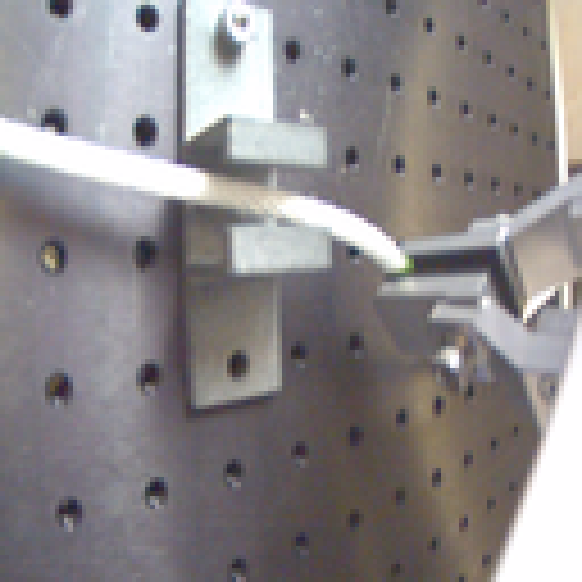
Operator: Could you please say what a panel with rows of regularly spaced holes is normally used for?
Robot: It is normally used for mounting parts or tools in adjustable positions.
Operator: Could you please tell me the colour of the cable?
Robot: White, with a tan section
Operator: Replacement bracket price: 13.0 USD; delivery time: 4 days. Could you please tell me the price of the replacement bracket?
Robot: 13.0 USD
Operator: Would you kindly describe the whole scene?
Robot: A pale cable runs across a dark metal panel covered in rows of holes, passing between the two prongs of a grey metal bracket. On the right, grey gripper-like jaws are at the end of the cable. The image is rather blurry.
Operator: Which one is closer up, pixel (52, 384) or pixel (311, 416)?
Robot: pixel (52, 384)
